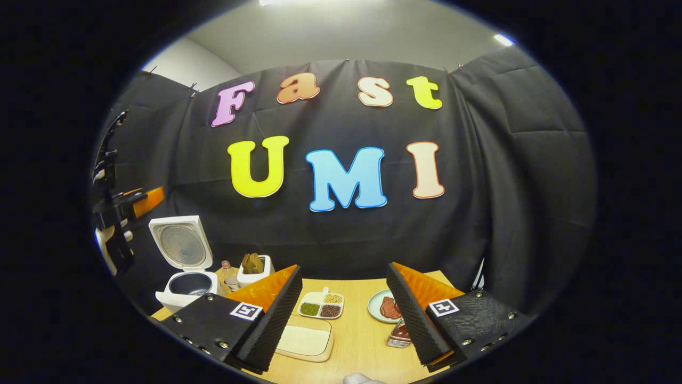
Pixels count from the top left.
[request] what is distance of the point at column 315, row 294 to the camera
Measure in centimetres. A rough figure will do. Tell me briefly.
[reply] The point at column 315, row 294 appears at a camera distance of 59 centimetres.
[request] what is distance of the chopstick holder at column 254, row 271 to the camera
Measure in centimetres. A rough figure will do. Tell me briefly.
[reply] The chopstick holder at column 254, row 271 appears at a camera distance of 52 centimetres.
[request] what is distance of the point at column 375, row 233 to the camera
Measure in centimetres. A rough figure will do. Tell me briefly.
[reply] The point at column 375, row 233 appears at a camera distance of 78 centimetres.
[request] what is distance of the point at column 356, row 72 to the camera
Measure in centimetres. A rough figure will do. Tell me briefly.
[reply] The point at column 356, row 72 appears at a camera distance of 75 centimetres.
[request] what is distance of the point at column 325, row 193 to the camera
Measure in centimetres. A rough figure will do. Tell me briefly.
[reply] The point at column 325, row 193 appears at a camera distance of 78 centimetres.
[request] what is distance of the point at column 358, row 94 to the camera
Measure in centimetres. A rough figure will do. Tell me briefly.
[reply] The point at column 358, row 94 appears at a camera distance of 76 centimetres.
